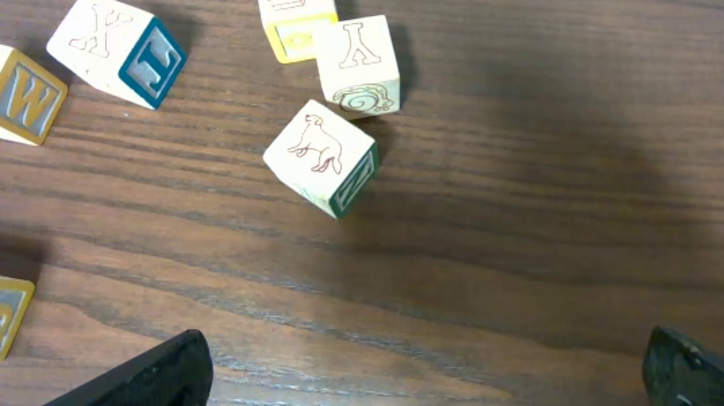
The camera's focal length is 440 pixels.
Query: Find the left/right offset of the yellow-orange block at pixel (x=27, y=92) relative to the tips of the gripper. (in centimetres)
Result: Roughly 16 centimetres left.
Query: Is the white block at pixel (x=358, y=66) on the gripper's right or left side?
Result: Left, that's it.
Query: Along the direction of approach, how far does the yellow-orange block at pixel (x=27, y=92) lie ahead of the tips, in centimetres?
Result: 10 centimetres along the approach axis.
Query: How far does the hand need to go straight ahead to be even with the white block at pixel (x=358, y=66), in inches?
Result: That'd be 4 inches.
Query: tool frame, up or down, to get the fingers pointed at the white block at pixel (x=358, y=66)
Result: Move the gripper up.
